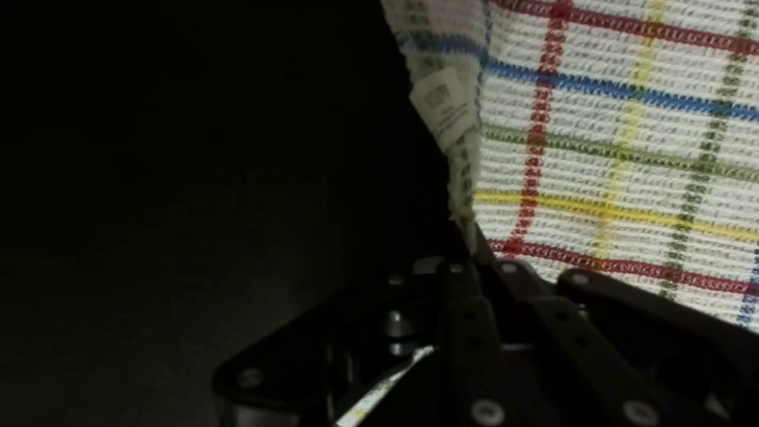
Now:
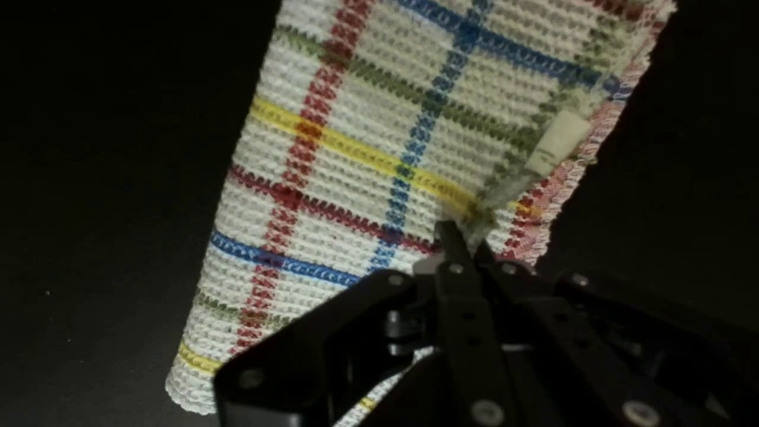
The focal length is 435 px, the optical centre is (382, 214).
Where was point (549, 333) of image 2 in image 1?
on the gripper
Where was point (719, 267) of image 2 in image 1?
out of view
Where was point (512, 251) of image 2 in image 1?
out of view
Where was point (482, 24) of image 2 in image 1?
out of view
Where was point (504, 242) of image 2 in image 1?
out of view
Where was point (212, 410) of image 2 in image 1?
on the gripper
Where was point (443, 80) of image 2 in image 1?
out of view
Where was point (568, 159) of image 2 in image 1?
out of view
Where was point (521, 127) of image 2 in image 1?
out of view
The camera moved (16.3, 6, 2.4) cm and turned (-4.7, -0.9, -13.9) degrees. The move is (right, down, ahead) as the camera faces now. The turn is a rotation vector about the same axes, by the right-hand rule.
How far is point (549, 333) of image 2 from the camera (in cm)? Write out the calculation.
In image 1: it moves with the camera, so can't triangulate
Depth by eye ≈ 9.3 cm
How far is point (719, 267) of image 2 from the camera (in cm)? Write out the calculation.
In image 1: out of view, so can't triangulate
Depth by eye ≈ 19.2 cm
